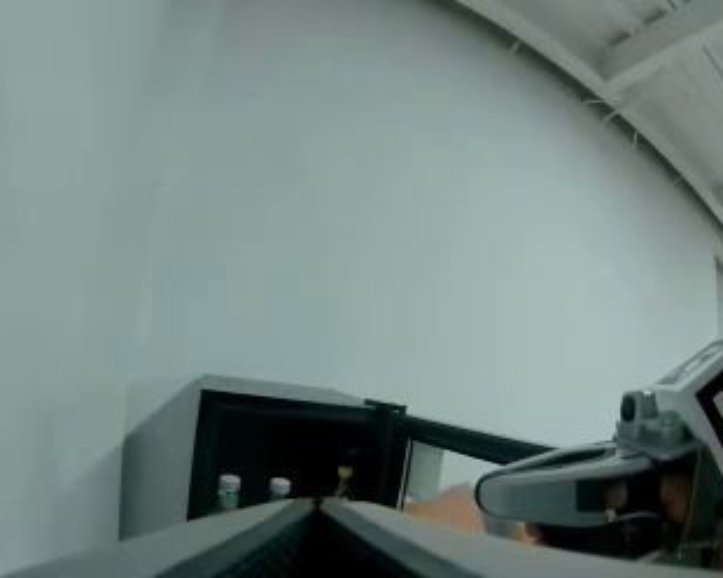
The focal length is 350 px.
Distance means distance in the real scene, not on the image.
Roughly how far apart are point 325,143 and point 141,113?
566mm

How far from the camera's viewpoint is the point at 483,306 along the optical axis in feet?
4.222

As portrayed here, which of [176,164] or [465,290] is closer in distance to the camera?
[176,164]

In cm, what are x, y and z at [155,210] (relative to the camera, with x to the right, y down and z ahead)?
(-53.3, -21.8, 82.7)

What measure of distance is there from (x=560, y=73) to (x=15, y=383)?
2.631 metres

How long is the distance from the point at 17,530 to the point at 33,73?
0.805m

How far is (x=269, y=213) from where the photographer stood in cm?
99.9

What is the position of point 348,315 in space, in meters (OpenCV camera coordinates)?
(-0.037, 0.080, 1.058)

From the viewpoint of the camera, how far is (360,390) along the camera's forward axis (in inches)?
41.01

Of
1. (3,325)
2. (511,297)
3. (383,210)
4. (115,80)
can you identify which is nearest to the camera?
(3,325)

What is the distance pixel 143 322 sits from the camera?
80.5cm

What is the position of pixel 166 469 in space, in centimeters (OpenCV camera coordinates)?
(-51.2, 48.0, 77.4)

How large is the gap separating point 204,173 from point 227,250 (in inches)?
9.37

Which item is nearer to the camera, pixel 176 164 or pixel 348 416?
pixel 348 416

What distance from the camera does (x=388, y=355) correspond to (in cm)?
109.6

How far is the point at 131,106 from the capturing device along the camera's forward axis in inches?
32.53

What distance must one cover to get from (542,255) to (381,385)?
92.4 cm

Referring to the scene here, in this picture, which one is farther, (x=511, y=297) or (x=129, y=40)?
(x=511, y=297)

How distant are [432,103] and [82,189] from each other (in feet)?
4.061

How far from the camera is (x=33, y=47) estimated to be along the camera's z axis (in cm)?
33.8

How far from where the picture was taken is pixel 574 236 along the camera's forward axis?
5.216ft

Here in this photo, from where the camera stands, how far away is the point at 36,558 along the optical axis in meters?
0.423

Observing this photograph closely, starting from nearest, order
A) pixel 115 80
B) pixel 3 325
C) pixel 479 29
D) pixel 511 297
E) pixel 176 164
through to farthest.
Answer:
1. pixel 3 325
2. pixel 115 80
3. pixel 176 164
4. pixel 511 297
5. pixel 479 29
